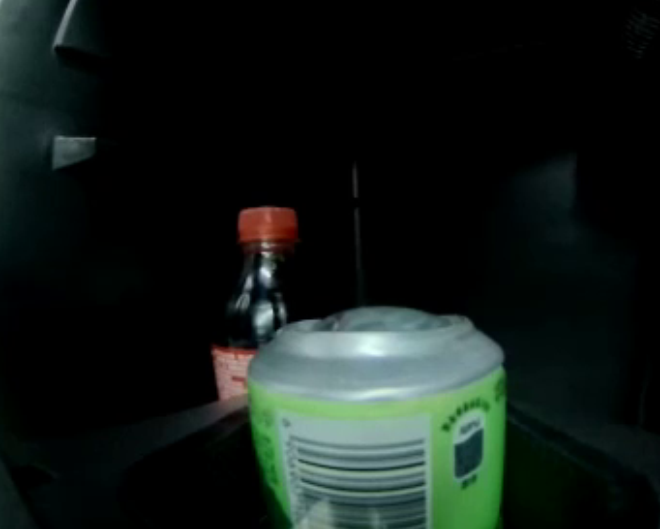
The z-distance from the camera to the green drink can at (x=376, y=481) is 53 millimeters.
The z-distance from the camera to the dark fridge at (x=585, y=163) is 176 millimeters.
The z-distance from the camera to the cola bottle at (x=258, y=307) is 139 millimeters.
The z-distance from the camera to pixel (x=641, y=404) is 144 millimeters.
